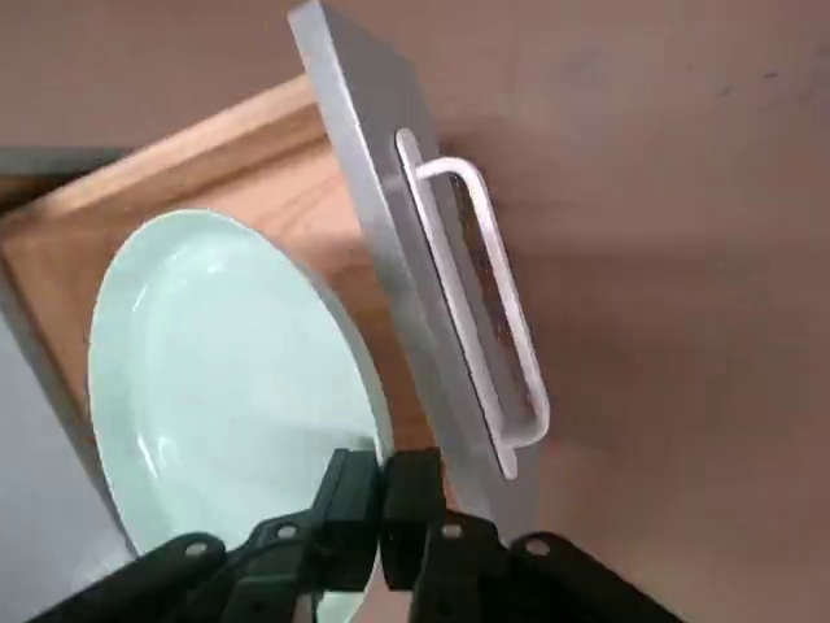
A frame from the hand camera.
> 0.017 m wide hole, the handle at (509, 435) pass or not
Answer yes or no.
No
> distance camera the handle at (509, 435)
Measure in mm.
287 mm
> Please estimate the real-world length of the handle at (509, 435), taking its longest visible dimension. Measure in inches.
6.5 in
